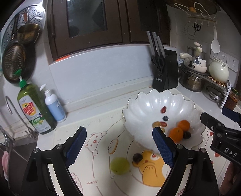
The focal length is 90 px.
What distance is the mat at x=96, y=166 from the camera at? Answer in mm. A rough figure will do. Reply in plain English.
Its depth is about 213 mm.
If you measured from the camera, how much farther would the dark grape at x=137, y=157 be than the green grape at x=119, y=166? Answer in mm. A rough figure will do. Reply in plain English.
Around 30 mm deeper.
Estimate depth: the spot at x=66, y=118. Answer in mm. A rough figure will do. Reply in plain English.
About 387 mm from the camera.
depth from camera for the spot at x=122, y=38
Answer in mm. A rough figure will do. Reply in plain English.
It's about 409 mm away.
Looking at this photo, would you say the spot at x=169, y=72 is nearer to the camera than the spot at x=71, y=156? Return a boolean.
false
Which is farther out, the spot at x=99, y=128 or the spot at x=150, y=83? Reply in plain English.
Looks like the spot at x=150, y=83.
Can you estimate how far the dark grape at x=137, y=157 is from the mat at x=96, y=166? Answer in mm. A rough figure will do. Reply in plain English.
About 118 mm apart.
